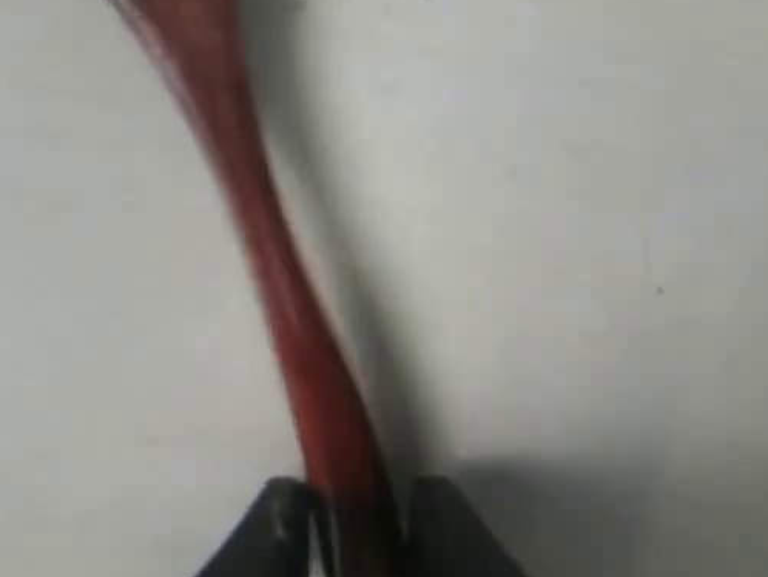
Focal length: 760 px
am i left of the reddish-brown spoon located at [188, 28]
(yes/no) no
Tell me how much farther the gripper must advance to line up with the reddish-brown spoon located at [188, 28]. 7 mm
